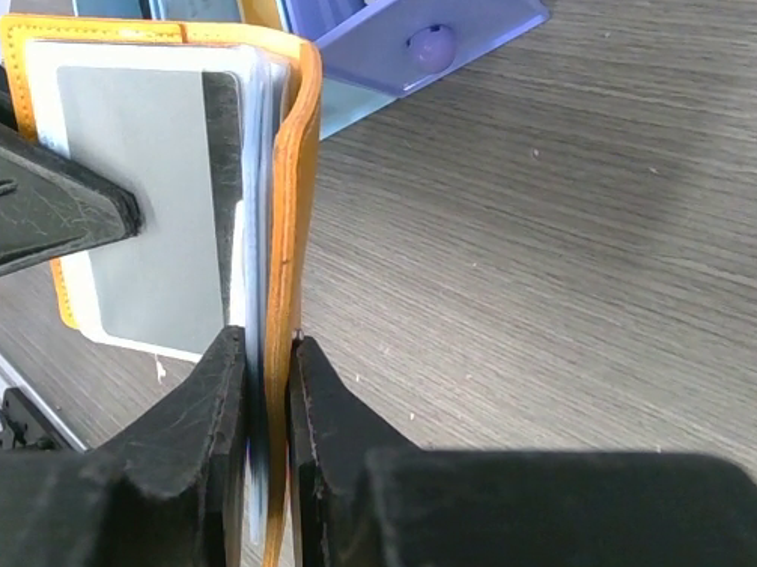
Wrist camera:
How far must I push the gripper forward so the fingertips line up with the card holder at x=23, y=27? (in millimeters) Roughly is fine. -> 75
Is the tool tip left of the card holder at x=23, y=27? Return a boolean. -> false
